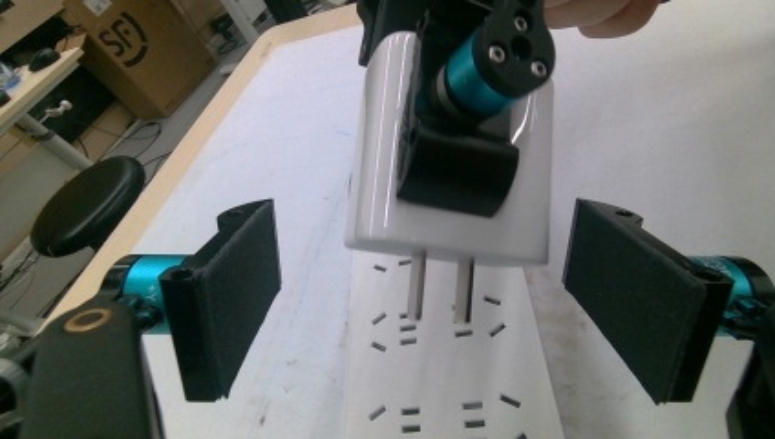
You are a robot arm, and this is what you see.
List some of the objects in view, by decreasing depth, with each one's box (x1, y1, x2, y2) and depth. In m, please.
- brown cardboard box: [62, 0, 216, 119]; 2.367 m
- brown cardboard box: [55, 29, 88, 53]; 2.104 m
- black computer mouse: [29, 48, 60, 71]; 1.582 m
- black round stool: [29, 155, 146, 258]; 1.006 m
- white power strip: [345, 252, 563, 439]; 0.166 m

